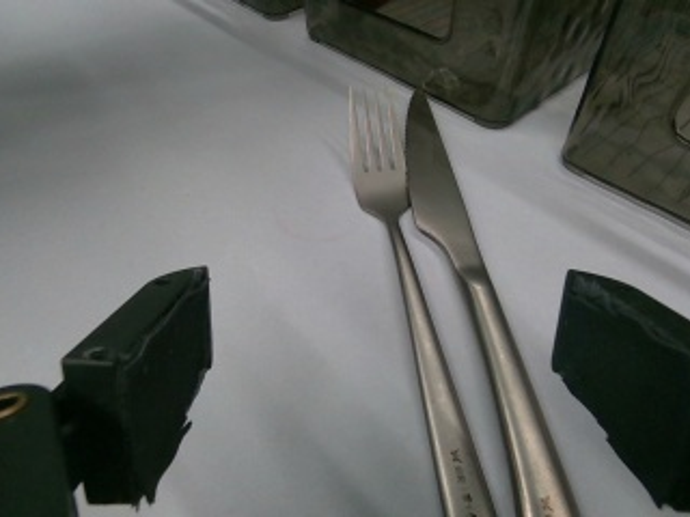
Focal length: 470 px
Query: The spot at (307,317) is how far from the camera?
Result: About 15.9 centimeters.
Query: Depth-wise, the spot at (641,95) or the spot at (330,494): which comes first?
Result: The spot at (330,494), it seems.
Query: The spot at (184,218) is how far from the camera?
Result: Roughly 19.4 centimeters from the viewpoint.
